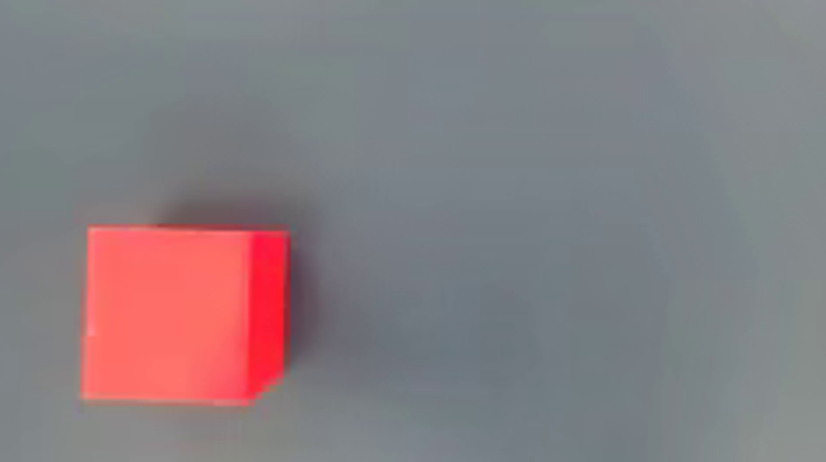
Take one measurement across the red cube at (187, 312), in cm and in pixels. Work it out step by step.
True size ≈ 3.1 cm
Opposite edges: (187, 225), (187, 404)
Size in the image = 404 - 225 = 179 px
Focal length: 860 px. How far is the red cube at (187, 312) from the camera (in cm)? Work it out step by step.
Distance from the camera = focal length · true size / size in the image = 860 · 3.1 / 179 = 14.9 cm
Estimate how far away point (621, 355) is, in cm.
16.8
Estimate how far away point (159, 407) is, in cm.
17.6
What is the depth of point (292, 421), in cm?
17.3
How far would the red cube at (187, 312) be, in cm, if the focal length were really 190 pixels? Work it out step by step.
Distance from the camera = focal length · true size / size in the image = 190 · 3.1 / 179 = 3.3 cm
